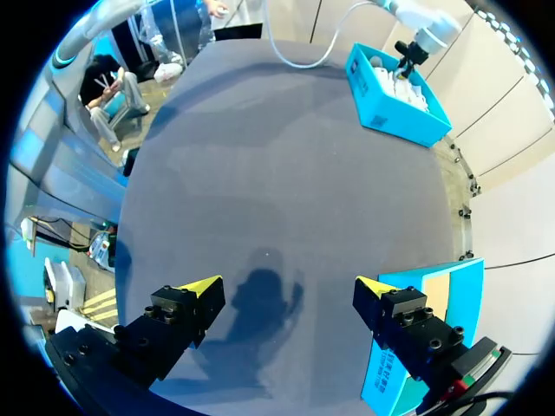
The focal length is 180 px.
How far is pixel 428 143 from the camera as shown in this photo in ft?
1.533

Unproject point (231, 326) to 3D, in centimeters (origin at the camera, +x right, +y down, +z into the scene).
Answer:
(-11.6, 22.7, 30.3)

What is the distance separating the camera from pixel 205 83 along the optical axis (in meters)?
0.455

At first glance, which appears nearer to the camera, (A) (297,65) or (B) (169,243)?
(B) (169,243)

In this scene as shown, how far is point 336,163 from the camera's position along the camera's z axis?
419mm

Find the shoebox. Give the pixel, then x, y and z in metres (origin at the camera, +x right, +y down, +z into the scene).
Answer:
(395, 87), at (0.385, -0.462, 0.467)

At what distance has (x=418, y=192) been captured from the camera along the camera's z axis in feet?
1.421

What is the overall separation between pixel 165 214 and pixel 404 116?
661 mm

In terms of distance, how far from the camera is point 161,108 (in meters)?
0.412

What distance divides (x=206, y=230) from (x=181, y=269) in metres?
0.102

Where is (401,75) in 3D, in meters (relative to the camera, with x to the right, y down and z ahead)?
(0.423, -0.519, 0.442)

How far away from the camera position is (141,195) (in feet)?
1.124

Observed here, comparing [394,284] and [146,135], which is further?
[146,135]

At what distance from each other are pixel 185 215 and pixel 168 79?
7.753 ft

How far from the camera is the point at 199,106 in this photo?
1.396ft

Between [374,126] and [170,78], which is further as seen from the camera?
[170,78]

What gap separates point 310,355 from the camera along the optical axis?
30.1 centimetres

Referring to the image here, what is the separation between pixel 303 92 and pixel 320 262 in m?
0.488
